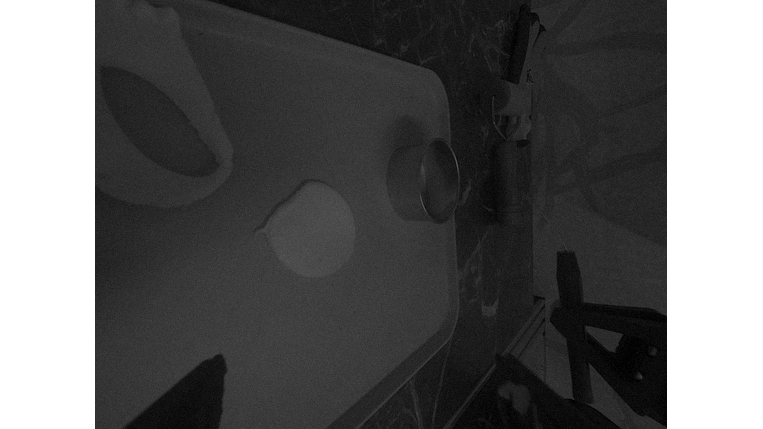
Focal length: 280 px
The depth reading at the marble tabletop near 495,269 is 45.1 centimetres.
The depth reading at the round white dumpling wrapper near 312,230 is 18.7 centimetres.
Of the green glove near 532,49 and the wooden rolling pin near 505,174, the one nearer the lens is the wooden rolling pin.
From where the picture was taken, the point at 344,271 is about 21.5 centimetres away.
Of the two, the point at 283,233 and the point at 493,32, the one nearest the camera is the point at 283,233.
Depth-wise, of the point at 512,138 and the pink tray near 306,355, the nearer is the pink tray near 306,355.
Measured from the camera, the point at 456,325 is 36.2 centimetres away.
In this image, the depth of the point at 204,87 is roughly 13.5 centimetres.
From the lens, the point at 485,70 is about 40.1 centimetres away.
